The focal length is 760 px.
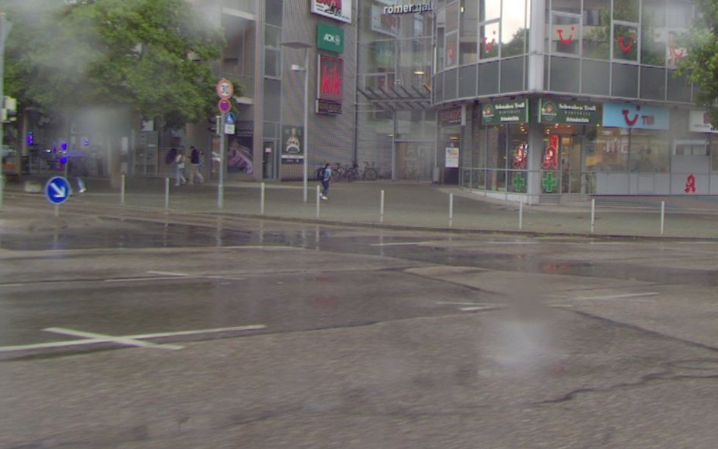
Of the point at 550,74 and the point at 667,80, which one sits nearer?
the point at 550,74

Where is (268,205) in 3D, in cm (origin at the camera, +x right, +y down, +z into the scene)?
(-274, -58, 2341)

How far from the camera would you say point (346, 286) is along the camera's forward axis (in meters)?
48.8

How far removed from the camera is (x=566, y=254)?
13216 millimetres

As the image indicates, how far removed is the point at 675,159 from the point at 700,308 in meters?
29.3

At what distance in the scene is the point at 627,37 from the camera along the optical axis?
30.1 m

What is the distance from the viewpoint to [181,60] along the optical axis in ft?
110

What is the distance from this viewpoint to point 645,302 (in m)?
8.08

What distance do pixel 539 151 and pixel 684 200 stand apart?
8.95 meters

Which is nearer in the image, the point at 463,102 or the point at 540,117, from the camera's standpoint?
the point at 540,117

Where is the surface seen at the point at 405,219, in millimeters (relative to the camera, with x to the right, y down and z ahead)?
(1351, -164, 21386)

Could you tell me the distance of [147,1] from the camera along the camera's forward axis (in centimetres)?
3281

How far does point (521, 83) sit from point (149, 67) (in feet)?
49.7

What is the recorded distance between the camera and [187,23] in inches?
1321

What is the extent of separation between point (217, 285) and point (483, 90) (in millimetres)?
13967

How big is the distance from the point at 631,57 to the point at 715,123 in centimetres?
613

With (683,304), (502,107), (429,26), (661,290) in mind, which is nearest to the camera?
(683,304)

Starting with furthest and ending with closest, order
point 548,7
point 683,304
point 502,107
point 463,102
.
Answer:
point 463,102 > point 502,107 > point 548,7 > point 683,304

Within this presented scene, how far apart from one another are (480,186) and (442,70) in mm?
5411

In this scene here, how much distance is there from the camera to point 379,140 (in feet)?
185

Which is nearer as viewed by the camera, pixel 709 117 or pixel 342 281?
pixel 709 117

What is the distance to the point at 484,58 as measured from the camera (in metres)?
30.5

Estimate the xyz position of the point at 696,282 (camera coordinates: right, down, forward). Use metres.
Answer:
(4.50, 0.74, 9.89)
